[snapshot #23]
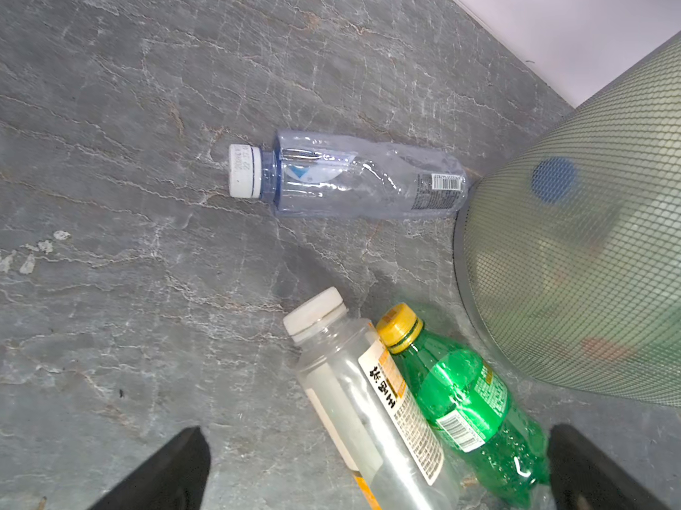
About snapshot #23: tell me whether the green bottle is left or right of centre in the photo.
Right
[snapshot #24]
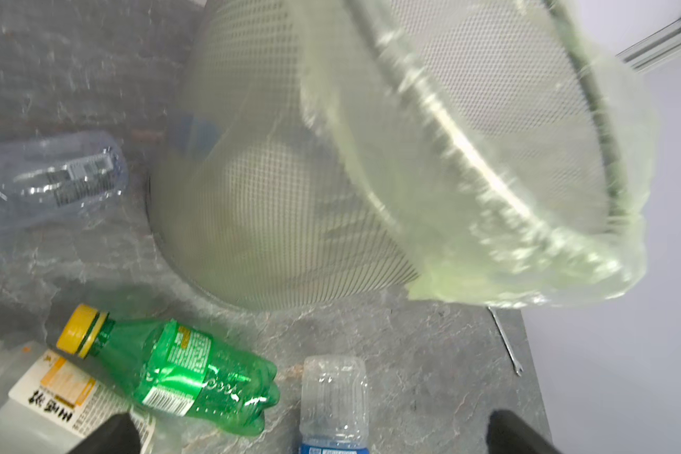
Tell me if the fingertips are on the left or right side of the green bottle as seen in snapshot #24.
Right
